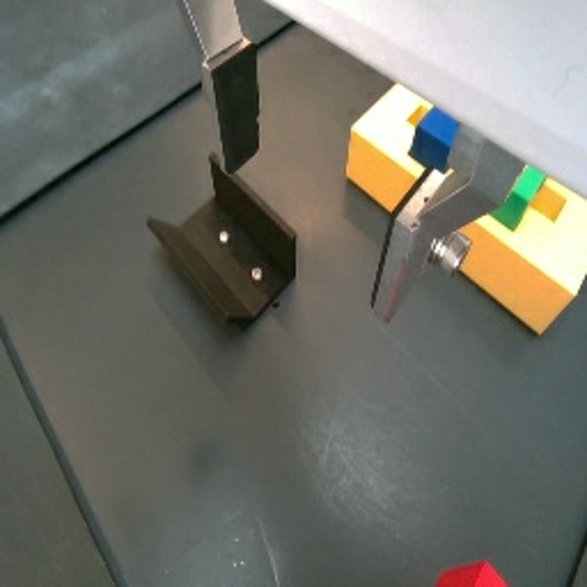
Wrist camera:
### What's the depth of point 92,368 in this frame (centimeters)? Roughly is fine. Leave out the unit.
32

### How far is it from point 113,539 over to point 44,122 (centimeters)? Roughly is fine. Leave out the unit.
37

### Point 182,413 is how far from the camera (centimeters)? Roughly is fine. Leave out the unit.
30

### how far between point 19,464 and point 526,501
Measure in centimeters. Roughly is fine. Leave out the unit.
38

### Using depth, how far is point 491,512 from point 92,368 (centimeters)? Roughly is fine. Leave out the unit.
34

### Could you estimate how far point 19,464 is from the camera (centimeters)? Roughly is fine. Leave out the unit.
26

